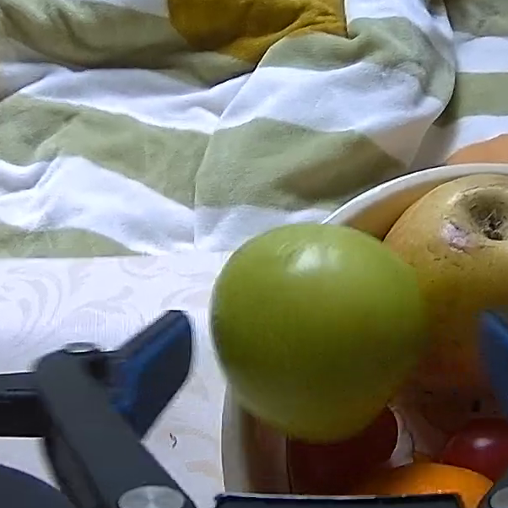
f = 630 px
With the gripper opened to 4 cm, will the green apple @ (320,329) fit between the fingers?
no

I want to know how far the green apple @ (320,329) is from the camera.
13.4 cm

